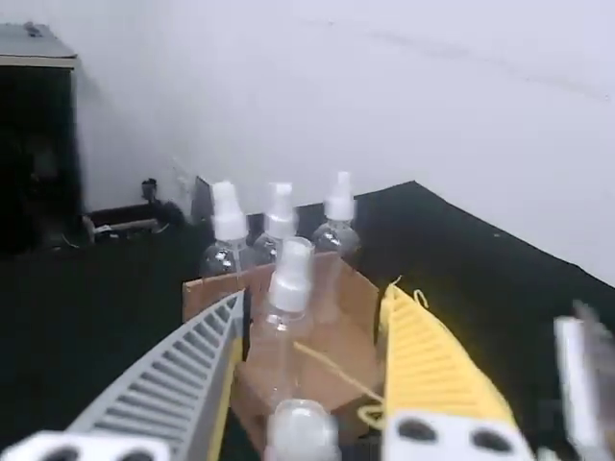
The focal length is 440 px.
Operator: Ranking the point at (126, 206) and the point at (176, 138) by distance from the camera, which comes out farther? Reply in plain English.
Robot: I'd go with the point at (126, 206).
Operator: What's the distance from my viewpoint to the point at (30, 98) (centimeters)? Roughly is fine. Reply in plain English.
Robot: I'd estimate 135 cm.
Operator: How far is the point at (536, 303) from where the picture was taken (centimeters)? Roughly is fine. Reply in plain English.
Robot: About 51 cm.
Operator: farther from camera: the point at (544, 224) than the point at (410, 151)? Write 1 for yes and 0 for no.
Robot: 0
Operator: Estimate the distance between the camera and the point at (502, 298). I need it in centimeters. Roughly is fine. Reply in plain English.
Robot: Looks like 51 cm.
